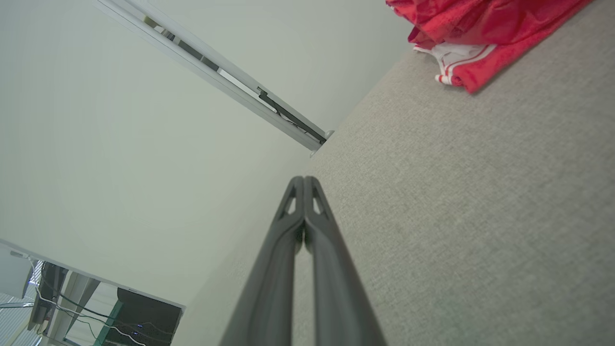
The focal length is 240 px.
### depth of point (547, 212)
4.9 in

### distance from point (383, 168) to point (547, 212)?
5.3 in

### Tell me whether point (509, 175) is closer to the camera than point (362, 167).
yes

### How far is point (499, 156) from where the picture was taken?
6.2 in

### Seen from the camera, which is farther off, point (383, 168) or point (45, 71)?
point (45, 71)

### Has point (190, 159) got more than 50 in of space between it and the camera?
no

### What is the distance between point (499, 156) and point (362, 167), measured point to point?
5.4 in

